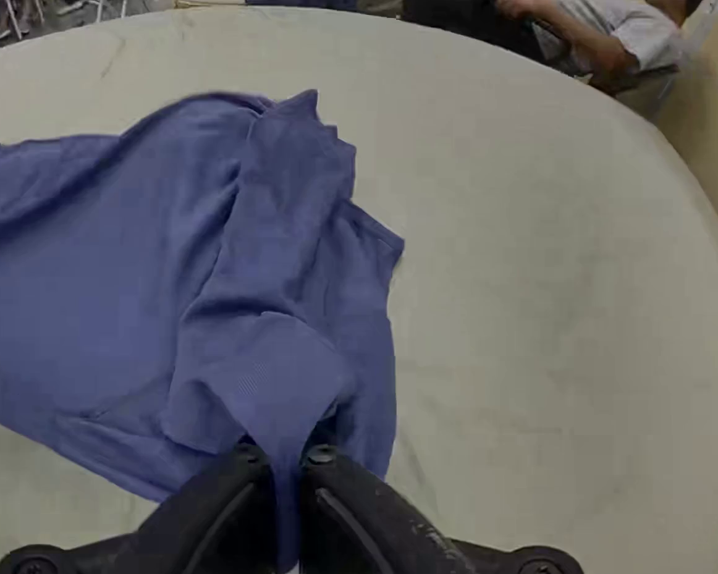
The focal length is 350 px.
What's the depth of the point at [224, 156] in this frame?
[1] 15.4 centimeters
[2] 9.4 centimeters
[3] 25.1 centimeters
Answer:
[3] 25.1 centimeters
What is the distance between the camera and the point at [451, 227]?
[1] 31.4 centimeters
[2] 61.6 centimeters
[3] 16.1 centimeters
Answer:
[1] 31.4 centimeters
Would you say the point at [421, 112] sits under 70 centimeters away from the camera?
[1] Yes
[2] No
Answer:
[1] Yes
